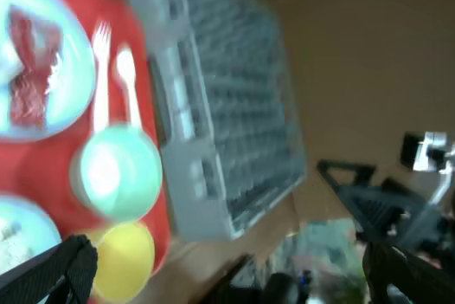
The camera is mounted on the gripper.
Q: Suppose a robot must pull the red sachet at pixel [35, 35], not push it, so it lines up with the image centre. Which side of the red sachet at pixel [35, 35] should the gripper hold, right or left?
A: right
Q: Of right or left, which half of the picture contains the red sachet at pixel [35, 35]?
A: left
Q: To crop the yellow cup out of the photo while keeping the red sachet at pixel [35, 35], which edge should you trim from: bottom or top?
A: bottom
Q: If you index the photo as a matrix with rows counted from the top, does the yellow cup sit in an earlier row than the red sachet at pixel [35, 35]?
A: no
